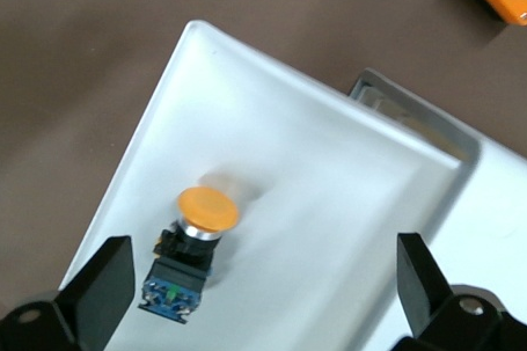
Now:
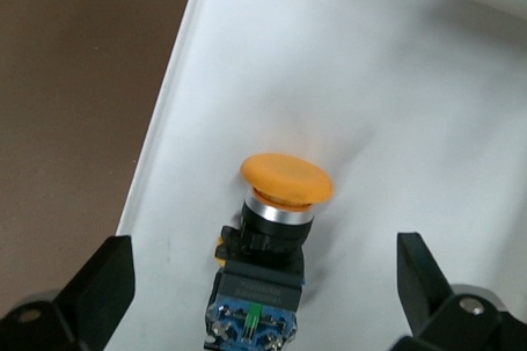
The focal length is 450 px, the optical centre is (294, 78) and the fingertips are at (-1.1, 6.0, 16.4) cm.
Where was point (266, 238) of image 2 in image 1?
[187, 246]
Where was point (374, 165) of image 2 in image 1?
[272, 204]
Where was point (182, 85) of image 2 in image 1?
[148, 133]
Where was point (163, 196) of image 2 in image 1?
[126, 203]
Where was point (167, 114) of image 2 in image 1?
[135, 151]
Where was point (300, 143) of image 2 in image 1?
[223, 182]
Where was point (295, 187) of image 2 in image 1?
[210, 217]
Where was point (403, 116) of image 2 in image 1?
[296, 175]
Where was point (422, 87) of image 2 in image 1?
[312, 158]
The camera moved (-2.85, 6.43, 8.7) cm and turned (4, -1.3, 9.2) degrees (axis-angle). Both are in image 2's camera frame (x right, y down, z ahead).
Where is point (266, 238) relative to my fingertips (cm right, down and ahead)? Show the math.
In image 1: (187, 246)
Lens distortion: small
Without the rotation = (187, 246) rotated by (-4, 1.3, -9.2) degrees = (226, 297)
Disparity in y = 297 - 238 = 59 px
Pixels from centre = 297 - 78 = 219 px
Depth = (focal length · move down - pixels from centre · move ahead) / disparity = (450 · 6.43 - 219 · 8.7) / 59 = (2893.5 - 1905.3) / 59 = 988.2 / 59 = 16.7 cm
Right of the camera = (x - centre x) · depth / focal length = (266 - 294) · 16.7 / 450 = -1.0 cm
Down from the camera = (y - centre y) · depth / focal length = (238 - 78) · 16.7 / 450 = 5.9 cm
From the fingertips = (right, down, depth) - fingertips = (-1.0, 5.9, 16.7) - (-1.1, 6.0, 16.4) = (0.1, -0.1, 0.3) cm
If I closed now, would that point be between the fingertips? yes
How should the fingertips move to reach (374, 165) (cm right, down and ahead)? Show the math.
In image 1: (272, 204)
Lens distortion: small
Without the rotation = (272, 204) rotated by (-4, 1.3, -9.2) degrees = (305, 240)
Disparity in y = 240 - 165 = 75 px
Pixels from centre = 240 - 78 = 162 px
Depth = (focal length · move down - pixels from centre · move ahead) / disparity = (450 · 6.43 - 162 · 8.7) / 75 = (2893.5 - 1409.4) / 75 = 1484.1 / 75 = 19.8 cm
Right of the camera = (x - centre x) · depth / focal length = (374 - 294) · 19.8 / 450 = 3.5 cm
Down from the camera = (y - centre y) · depth / focal length = (165 - 78) · 19.8 / 450 = 3.8 cm
From the fingertips = (right, down, depth) - fingertips = (3.5, 3.8, 19.8) - (-1.1, 6.0, 16.4) = (4.6, -2.2, 3.4) cm
If I closed now, would that point be between the fingertips? no
